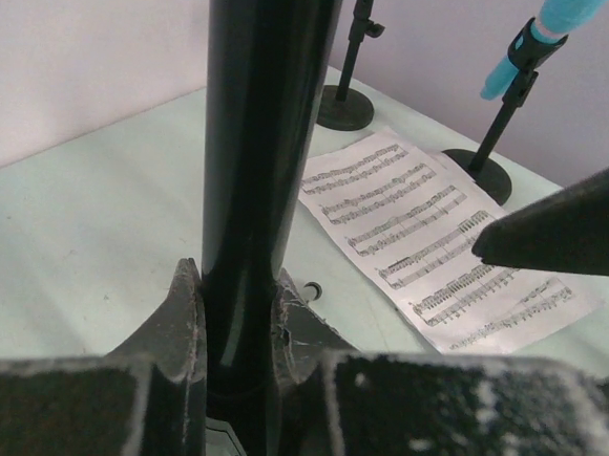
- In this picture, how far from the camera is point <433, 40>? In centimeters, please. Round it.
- 75 centimeters
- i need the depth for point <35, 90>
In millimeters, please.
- 501 millimeters
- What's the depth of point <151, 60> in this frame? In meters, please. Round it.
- 0.61 meters
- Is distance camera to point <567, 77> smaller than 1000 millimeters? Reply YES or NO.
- YES
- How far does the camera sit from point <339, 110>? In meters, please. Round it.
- 0.71 meters
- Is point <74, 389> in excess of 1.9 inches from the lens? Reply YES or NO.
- NO
